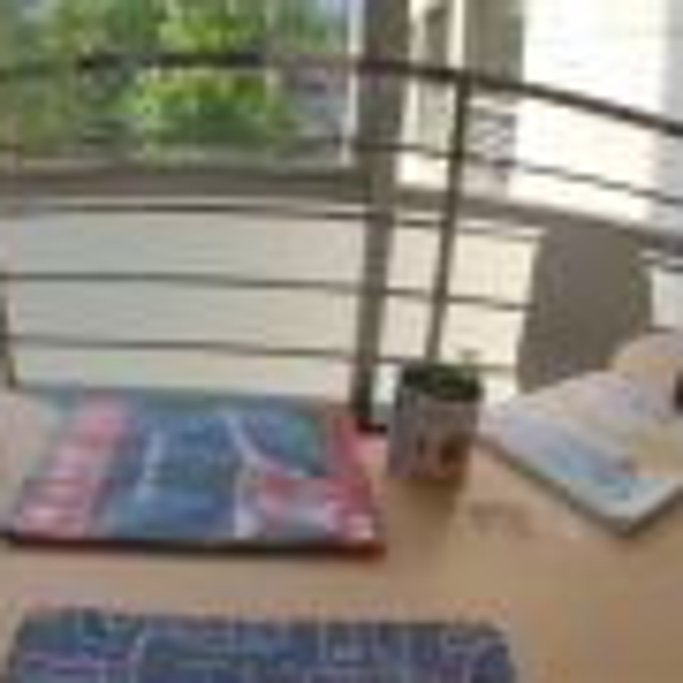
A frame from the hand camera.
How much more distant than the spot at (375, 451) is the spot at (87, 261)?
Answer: It's 1.31 m farther away.
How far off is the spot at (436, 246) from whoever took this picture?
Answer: The spot at (436, 246) sits about 1.90 m away.
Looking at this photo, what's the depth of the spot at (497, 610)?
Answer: 0.41 m.
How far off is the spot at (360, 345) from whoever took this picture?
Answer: Looks like 1.99 m.
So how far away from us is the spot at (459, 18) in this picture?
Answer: That's 1.83 m.
